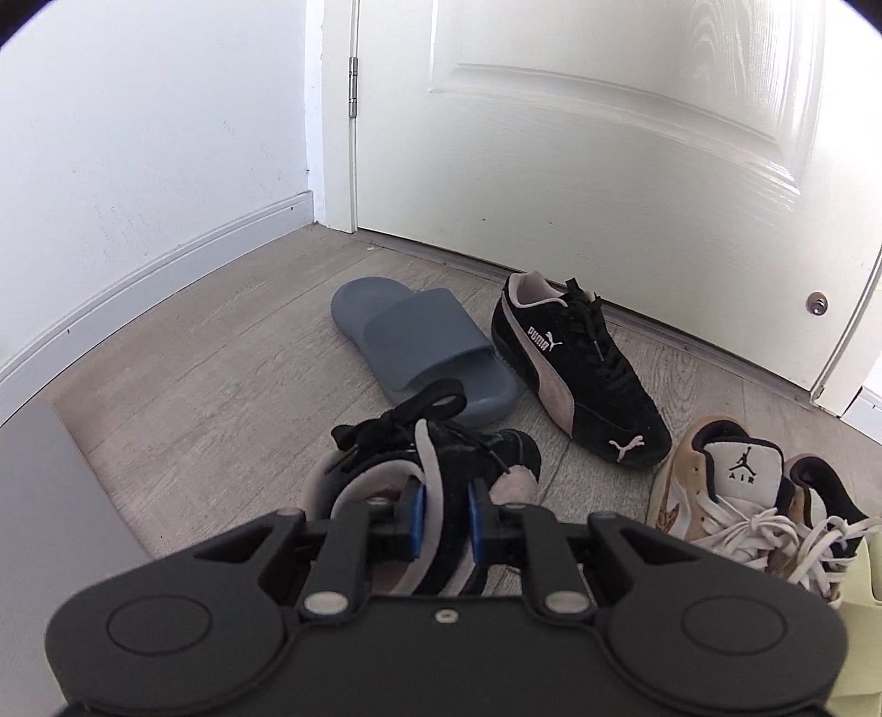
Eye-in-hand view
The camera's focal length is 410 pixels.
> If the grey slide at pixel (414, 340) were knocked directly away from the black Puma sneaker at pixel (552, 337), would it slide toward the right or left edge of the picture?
left
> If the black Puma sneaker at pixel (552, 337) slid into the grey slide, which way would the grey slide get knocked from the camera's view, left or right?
left
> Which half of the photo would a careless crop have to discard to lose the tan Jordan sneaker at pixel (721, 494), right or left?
right
